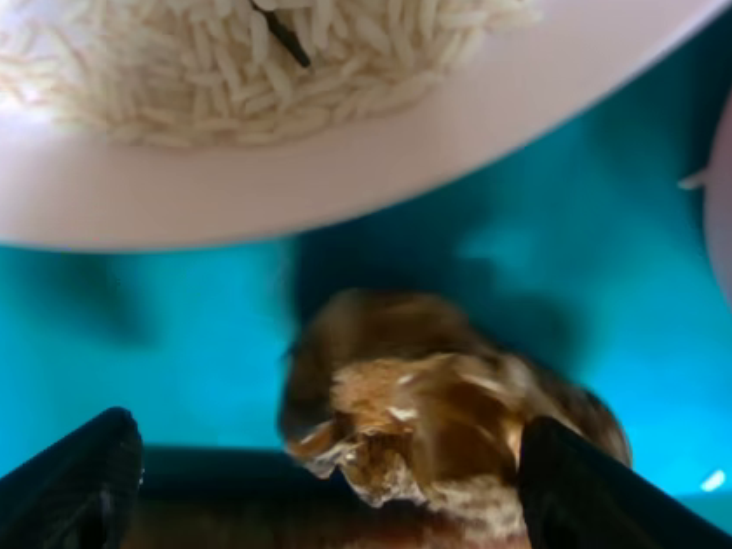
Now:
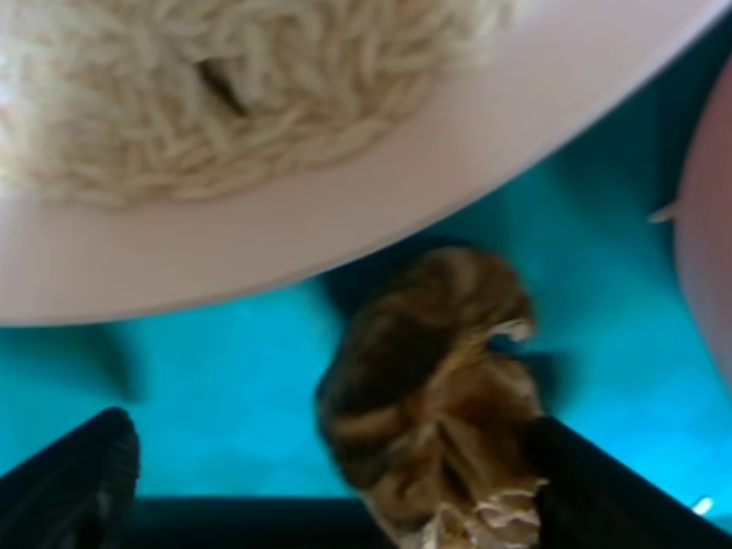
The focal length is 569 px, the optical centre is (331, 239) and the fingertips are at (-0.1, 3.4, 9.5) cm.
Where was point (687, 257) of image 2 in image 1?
[716, 224]
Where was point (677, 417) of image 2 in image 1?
[698, 382]
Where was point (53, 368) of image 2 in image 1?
[79, 309]
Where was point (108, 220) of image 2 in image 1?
[173, 161]
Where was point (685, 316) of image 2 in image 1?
[712, 281]
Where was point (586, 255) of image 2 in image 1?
[613, 215]
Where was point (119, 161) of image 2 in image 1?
[186, 106]
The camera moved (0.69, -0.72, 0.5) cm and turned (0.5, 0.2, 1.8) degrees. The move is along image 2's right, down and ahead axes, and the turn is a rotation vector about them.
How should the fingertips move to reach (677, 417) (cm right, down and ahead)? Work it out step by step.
In image 1: (698, 382)
Lens distortion: small
With the camera's turn undone = (698, 382) rotated by (-0.5, -0.2, -1.8) degrees = (700, 375)
Disparity in y = 375 - 417 = -42 px
Pixels from centre = 375 - 239 = 136 px
Depth = (focal length · move down - pixels from centre · move ahead) / disparity = (569 · (-0.72) - 136 · 0.5) / (-42) = (-409.68 - 68) / (-42) = -477.68 / (-42) = 11.4 cm
Right of the camera = (x - centre x) · depth / focal length = (677 - 331) · 11.4 / 569 = 6.9 cm
Down from the camera = (y - centre y) · depth / focal length = (417 - 239) · 11.4 / 569 = 3.6 cm
From the fingertips = (right, down, depth) - fingertips = (6.9, 3.6, 11.4) - (-0.1, 3.4, 9.5) = (7.0, 0.2, 1.9) cm
Between the fingers? no
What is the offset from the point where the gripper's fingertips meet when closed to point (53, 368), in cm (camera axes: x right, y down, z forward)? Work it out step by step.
In image 1: (79, 309)
Lens distortion: small
With the camera's turn undone = (79, 309) rotated by (-0.5, -0.2, -1.8) degrees = (79, 322)
Disparity in y = 322 - 368 = -46 px
Pixels from centre = 322 - 239 = 83 px
Depth = (focal length · move down - pixels from centre · move ahead) / disparity = (569 · (-0.72) - 83 · 0.5) / (-46) = (-409.68 - 41.5) / (-46) = -451.18 / (-46) = 9.8 cm
Right of the camera = (x - centre x) · depth / focal length = (53 - 331) · 9.8 / 569 = -4.8 cm
Down from the camera = (y - centre y) · depth / focal length = (368 - 239) · 9.8 / 569 = 2.2 cm
From the fingertips = (right, down, depth) - fingertips = (-4.8, 2.2, 9.8) - (-0.1, 3.4, 9.5) = (-4.7, -1.2, 0.3) cm
Between the fingers? maybe
